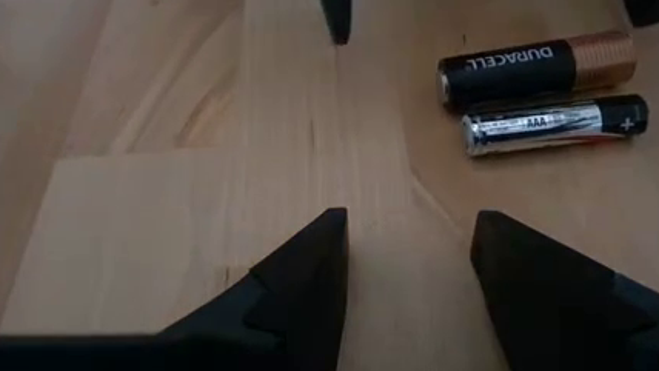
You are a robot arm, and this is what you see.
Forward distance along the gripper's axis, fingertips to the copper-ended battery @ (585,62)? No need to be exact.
About 3 centimeters.
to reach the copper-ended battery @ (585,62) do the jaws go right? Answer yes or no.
Yes.
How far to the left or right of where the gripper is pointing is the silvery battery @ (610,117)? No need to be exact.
Right by 5 centimeters.
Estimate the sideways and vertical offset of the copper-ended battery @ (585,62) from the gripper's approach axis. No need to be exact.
Right by 4 centimeters / up by 3 centimeters.
